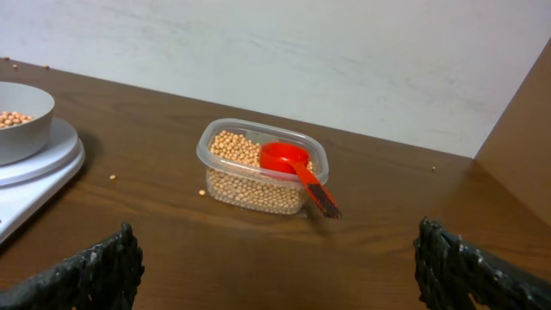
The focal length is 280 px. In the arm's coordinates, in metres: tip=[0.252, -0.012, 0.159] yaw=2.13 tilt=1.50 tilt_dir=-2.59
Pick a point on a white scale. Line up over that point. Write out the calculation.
White scale: at (33, 177)
Spot straight below the gripper: below the image
Gap right in the image ≈ -0.222 m
Gap up in the image ≈ 0.164 m
Image right, in the arm's axes = (cos(yaw), sin(yaw)) = (cos(2.13), sin(2.13)) = (-0.531, 0.848)
Image up, in the arm's axes = (-sin(yaw), cos(yaw)) = (-0.848, -0.531)
Move = gap right · image right + gap up · image up = -0.222 · (-0.531, 0.848) + 0.164 · (-0.848, -0.531) = (-0.021, -0.275) m
Target = tip + move = (0.252, -0.012) + (-0.021, -0.275) = (0.231, -0.287) m
Distance to move = √((-0.021)² + (-0.275)²) = 0.276 m
Lined up before the move (within 0.02 m)? 0.276 ≥ 0.02, so no
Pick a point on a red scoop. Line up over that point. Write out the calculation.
Red scoop: at (287, 160)
Spot straight below the gripper: below the image
Gap right in the image ≈ 0.033 m
Gap up in the image ≈ 0.219 m
Image right, in the arm's axes = (cos(yaw), sin(yaw)) = (cos(2.13), sin(2.13)) = (-0.531, 0.848)
Image up, in the arm's axes = (-sin(yaw), cos(yaw)) = (-0.848, -0.531)
Move = gap right · image right + gap up · image up = 0.033 · (-0.531, 0.848) + 0.219 · (-0.848, -0.531) = (-0.203, -0.088) m
Target = tip + move = (0.252, -0.012) + (-0.203, -0.088) = (0.049, -0.100) m
Distance to move = √((-0.203)² + (-0.088)²) = 0.221 m
Lined up before the move (within 0.02 m)? 0.221 ≥ 0.02, so no
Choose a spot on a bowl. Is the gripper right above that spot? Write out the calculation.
Bowl: at (23, 137)
Spot straight below the gripper: below the image
Gap right in the image ≈ -0.225 m
Gap up in the image ≈ 0.168 m
Image right, in the arm's axes = (cos(yaw), sin(yaw)) = (cos(2.13), sin(2.13)) = (-0.531, 0.848)
Image up, in the arm's axes = (-sin(yaw), cos(yaw)) = (-0.848, -0.531)
Move = gap right · image right + gap up · image up = -0.225 · (-0.531, 0.848) + 0.168 · (-0.848, -0.531) = (-0.023, -0.280) m
Target = tip + move = (0.252, -0.012) + (-0.023, -0.280) = (0.229, -0.292) m
Distance to move = √((-0.023)² + (-0.280)²) = 0.281 m
Lined up (within 0.02 m)? 0.281 ≥ 0.02, so no
